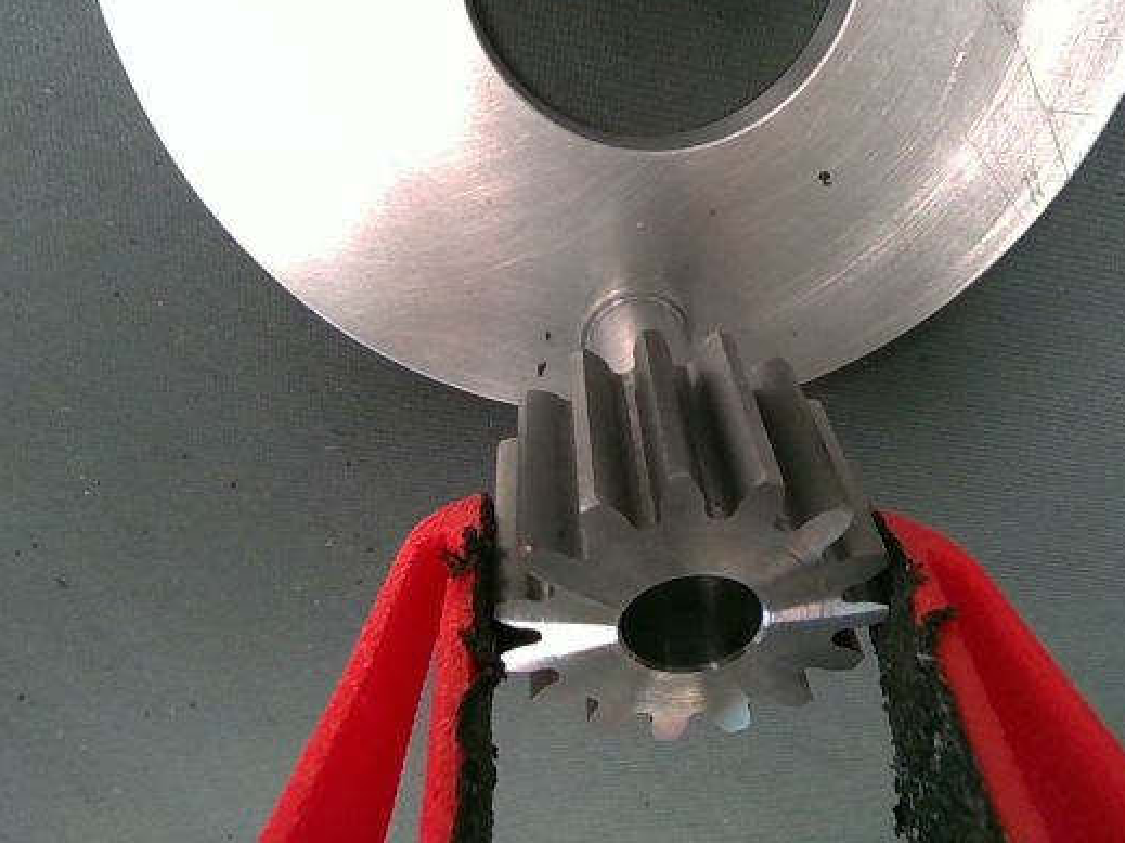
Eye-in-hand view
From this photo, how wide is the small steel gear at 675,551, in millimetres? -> approx. 38 mm
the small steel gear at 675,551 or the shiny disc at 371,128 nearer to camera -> the small steel gear
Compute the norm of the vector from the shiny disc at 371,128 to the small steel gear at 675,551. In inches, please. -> approx. 2.6 in
